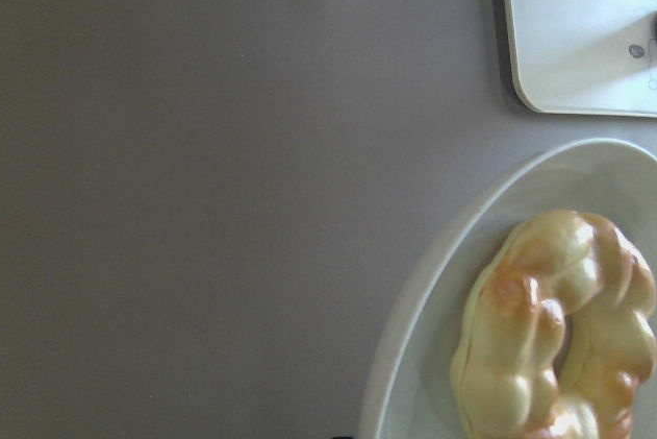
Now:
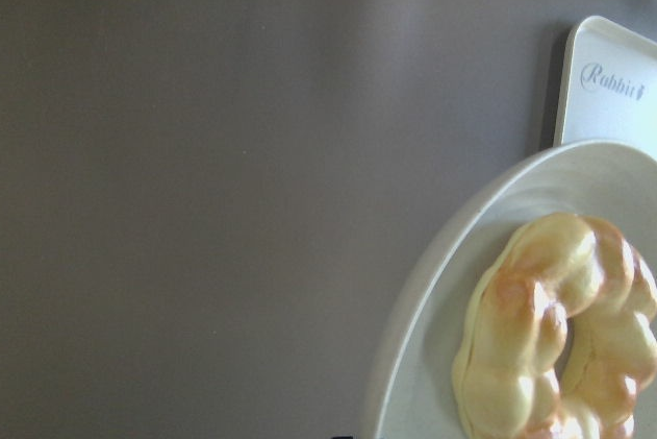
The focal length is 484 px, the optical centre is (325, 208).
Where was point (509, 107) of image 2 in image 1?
[475, 35]
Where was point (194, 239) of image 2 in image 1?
[202, 171]
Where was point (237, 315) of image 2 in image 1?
[250, 238]
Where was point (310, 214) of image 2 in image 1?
[304, 143]
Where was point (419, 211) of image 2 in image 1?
[403, 134]
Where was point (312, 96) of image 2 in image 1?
[293, 37]
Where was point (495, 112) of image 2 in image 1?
[462, 40]
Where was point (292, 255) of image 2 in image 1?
[292, 182]
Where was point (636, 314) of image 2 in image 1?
moved
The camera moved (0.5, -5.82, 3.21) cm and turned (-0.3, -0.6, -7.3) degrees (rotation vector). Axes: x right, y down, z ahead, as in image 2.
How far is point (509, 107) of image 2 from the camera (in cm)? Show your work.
In image 1: (475, 35)
Lens distortion: small
With the camera's turn undone = (475, 35) rotated by (0.3, 0.6, 7.3) degrees = (502, 52)
Disparity in y = 52 − 107 = -55 px
Pixels from centre = 52 − 208 = -156 px
Depth = (focal length × move down − pixels from centre × move ahead) ÷ disparity = (484 × (-5.82) − (-156) × 3.21) ÷ (-55) = (-2816.88 − (-500.76)) ÷ (-55) = -2316.12 ÷ (-55) = 42.1 cm
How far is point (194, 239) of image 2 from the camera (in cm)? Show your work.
In image 1: (202, 171)
Lens distortion: small
With the camera's turn undone = (202, 171) rotated by (0.3, 0.6, 7.3) degrees = (213, 154)
Disparity in y = 154 − 239 = -85 px
Pixels from centre = 154 − 208 = -54 px
Depth = (focal length × move down − pixels from centre × move ahead) ÷ disparity = (484 × (-5.82) − (-54) × 3.21) ÷ (-85) = (-2816.88 − (-173.34)) ÷ (-85) = -2643.54 ÷ (-85) = 31.1 cm
